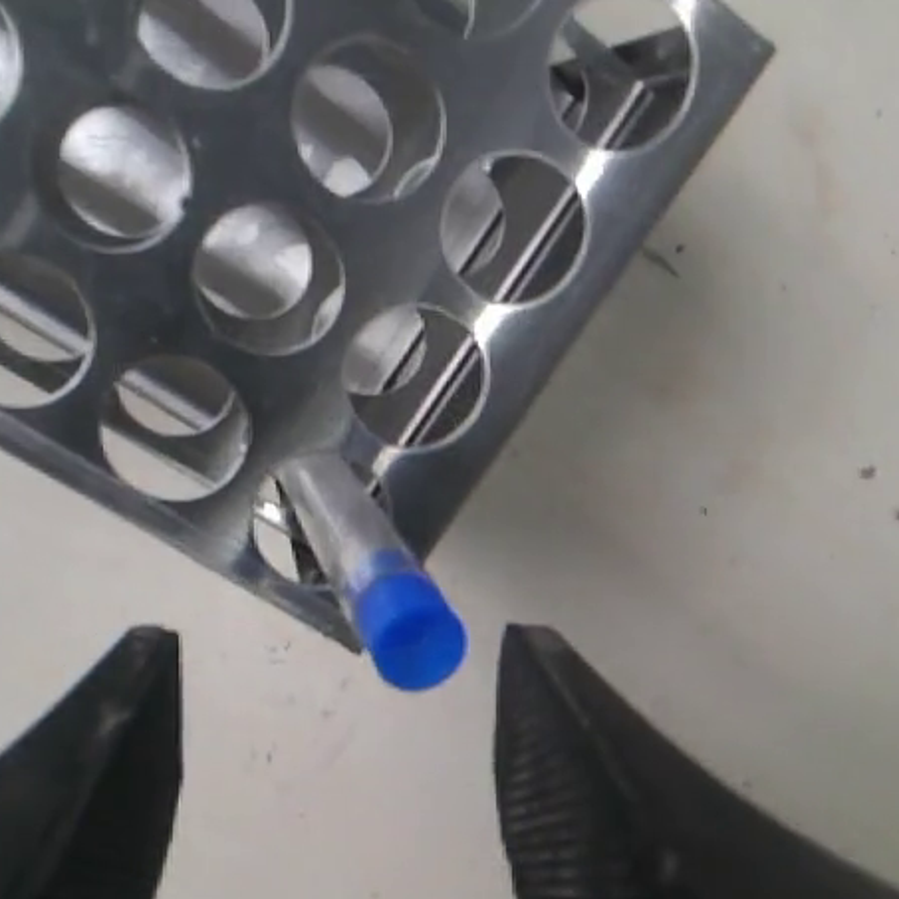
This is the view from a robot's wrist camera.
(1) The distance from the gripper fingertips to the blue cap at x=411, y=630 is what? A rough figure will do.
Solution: Around 2cm
